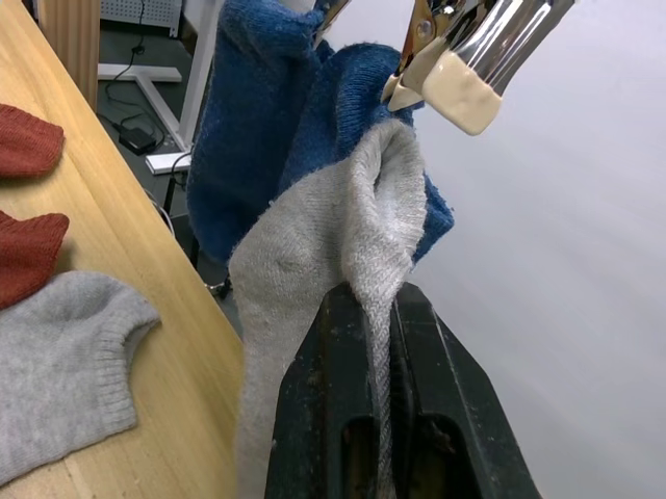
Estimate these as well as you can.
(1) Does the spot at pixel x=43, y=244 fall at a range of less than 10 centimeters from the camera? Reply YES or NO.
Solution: NO.
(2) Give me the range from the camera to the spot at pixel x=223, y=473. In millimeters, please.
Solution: Somewhere near 185 millimeters.
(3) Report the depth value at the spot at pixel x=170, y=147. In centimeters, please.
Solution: 122.3 centimeters from the camera.
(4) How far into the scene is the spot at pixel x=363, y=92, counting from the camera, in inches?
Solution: Roughly 4.6 inches from the viewpoint.
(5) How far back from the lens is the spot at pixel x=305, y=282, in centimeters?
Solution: Its depth is about 10.3 centimeters.
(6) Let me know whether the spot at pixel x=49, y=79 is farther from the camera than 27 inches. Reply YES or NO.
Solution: NO.
